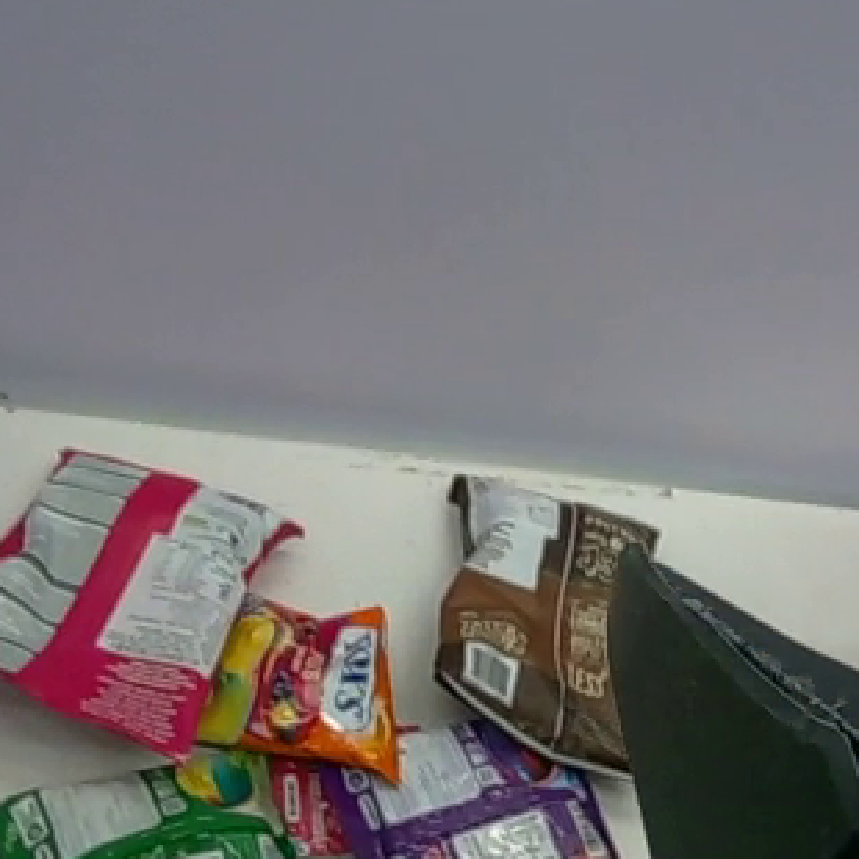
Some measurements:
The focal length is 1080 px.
If the orange packet near (303, 685) were pushed sideways until it fit snugly against the purple packet near (491, 832), which way would it travel in the photo, right or left?
Answer:
Right.
Splitting the picture with one vertical line so the orange packet near (303, 685) and the purple packet near (491, 832) land on different sides, which side gets the purple packet near (491, 832): right or left?
Answer:
Right.
